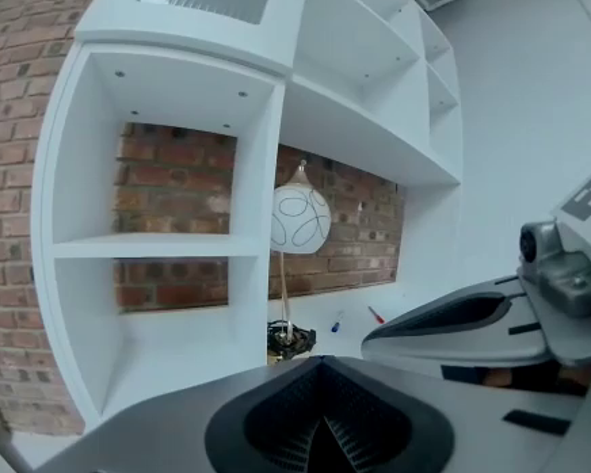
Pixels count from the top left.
Point (471, 278) has a depth from the camera of 55.6 cm.
The picture puts point (209, 175) at a depth of 51.5 cm.
Point (408, 288) sits 77.1 cm from the camera.
